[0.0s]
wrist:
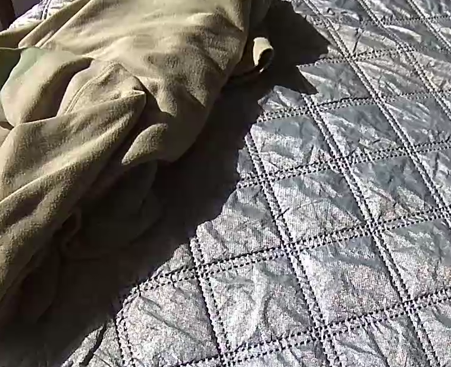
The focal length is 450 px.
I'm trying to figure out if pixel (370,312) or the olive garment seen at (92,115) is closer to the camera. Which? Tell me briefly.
That's pixel (370,312).
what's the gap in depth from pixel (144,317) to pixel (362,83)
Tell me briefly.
The gap is 9.7 centimetres.
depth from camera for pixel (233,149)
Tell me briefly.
Estimated at 28.3 centimetres.
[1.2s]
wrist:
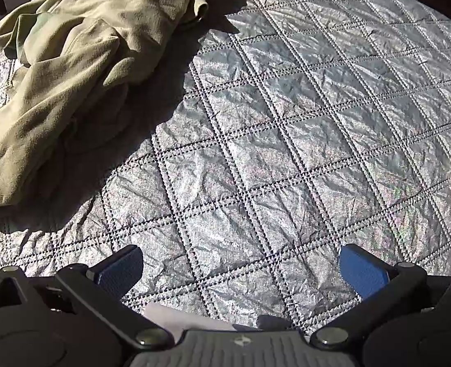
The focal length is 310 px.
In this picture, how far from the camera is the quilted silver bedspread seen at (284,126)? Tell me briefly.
Looks like 24.4 centimetres.
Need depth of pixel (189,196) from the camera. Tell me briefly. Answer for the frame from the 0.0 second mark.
It's roughly 26.3 centimetres from the lens.
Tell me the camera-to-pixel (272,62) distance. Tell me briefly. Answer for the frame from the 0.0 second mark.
Roughly 33.3 centimetres.
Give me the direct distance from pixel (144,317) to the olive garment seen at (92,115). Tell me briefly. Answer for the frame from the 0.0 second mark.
Close to 12.0 centimetres.
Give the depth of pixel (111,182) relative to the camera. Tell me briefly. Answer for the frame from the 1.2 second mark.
22.3 centimetres from the camera.
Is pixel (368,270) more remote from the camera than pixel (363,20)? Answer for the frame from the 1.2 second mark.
nope
